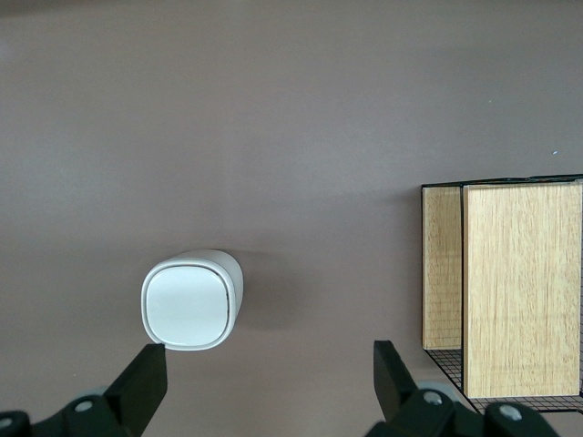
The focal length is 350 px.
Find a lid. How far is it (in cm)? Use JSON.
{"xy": [185, 298], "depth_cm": 49.7}
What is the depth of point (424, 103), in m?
0.614
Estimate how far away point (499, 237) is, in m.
0.457
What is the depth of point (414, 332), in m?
0.644
